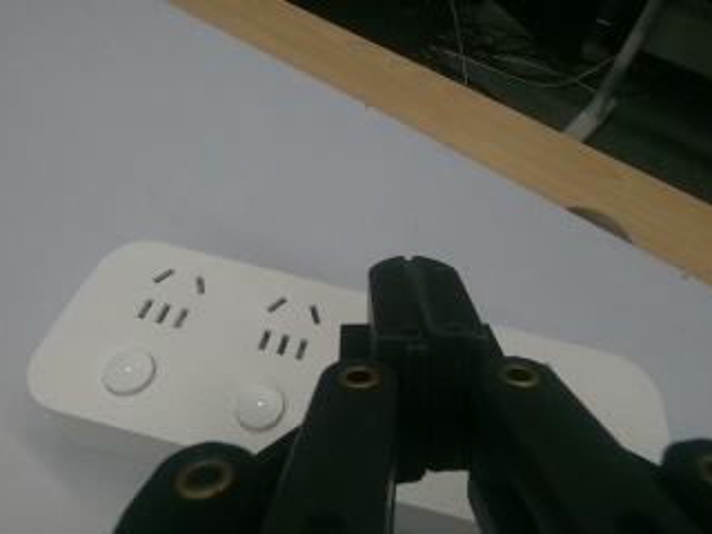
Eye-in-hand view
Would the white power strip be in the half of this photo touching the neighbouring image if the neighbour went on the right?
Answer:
no
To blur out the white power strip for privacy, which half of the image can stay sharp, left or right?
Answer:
right
